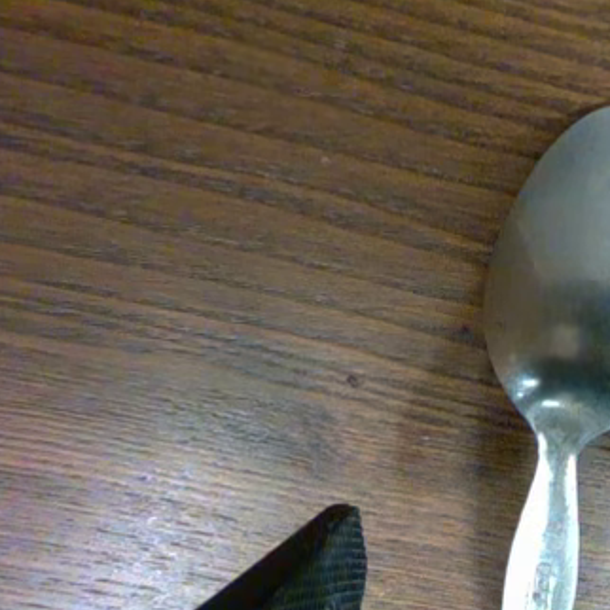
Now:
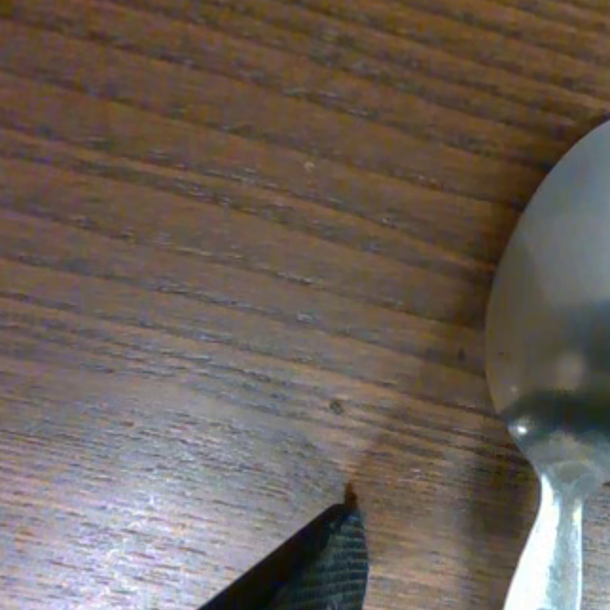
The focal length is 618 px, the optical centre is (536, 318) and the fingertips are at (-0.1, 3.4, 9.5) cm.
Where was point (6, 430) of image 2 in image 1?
[55, 407]
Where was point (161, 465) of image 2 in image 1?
[195, 437]
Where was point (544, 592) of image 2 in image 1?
[544, 546]
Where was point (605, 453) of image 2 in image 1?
[596, 418]
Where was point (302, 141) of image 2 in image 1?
[317, 138]
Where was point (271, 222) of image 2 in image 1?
[292, 213]
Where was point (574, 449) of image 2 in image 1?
[568, 415]
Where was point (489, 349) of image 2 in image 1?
[489, 324]
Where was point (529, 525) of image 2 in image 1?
[528, 487]
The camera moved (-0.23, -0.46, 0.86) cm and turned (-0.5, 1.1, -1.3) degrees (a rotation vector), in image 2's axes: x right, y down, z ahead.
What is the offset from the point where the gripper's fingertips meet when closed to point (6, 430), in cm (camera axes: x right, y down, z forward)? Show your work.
Match in image 1: (55, 407)
Lens distortion: small
Without the rotation = (55, 407) rotated by (0.5, -1.1, 1.3) degrees = (34, 392)
Parallax in y = 392 - 430 = -38 px
Pixels from centre = 392 - 318 = 74 px
Depth = (focal length × move down - pixels from centre × move ahead) / parallax = (618 × (-0.46) - 74 × 0.86) / (-38) = (-284.28 - 63.64) / (-38) = -347.92 / (-38) = 9.2 cm
Right of the camera ≈ -8.0 cm
Down from the camera ≈ 1.7 cm
Offset = (right, down, depth) - fingertips = (-8.0, 1.7, 9.2) - (-0.1, 3.4, 9.5) = (-7.9, -1.7, -0.3) cm
Between the fingers? no
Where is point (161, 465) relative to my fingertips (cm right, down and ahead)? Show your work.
Match in image 1: (195, 437)
Lens distortion: small
Without the rotation = (195, 437) rotated by (0.5, -1.1, 1.3) degrees = (177, 425)
Parallax in y = 425 - 465 = -40 px
Pixels from centre = 425 - 318 = 107 px
Depth = (focal length × move down - pixels from centre × move ahead) / parallax = (618 × (-0.46) - 107 × 0.86) / (-40) = (-284.28 - 92.02) / (-40) = -376.3 / (-40) = 9.4 cm
Right of the camera = (x - centre x) × depth / focal length = (161 - 536) × 9.4 / 618 = -5.7 cm
Down from the camera = (y - centre y) × depth / focal length = (465 - 318) × 9.4 / 618 = 2.2 cm
Offset = (right, down, depth) - fingertips = (-5.7, 2.2, 9.4) - (-0.1, 3.4, 9.5) = (-5.6, -1.2, -0.1) cm
Between the fingers? no
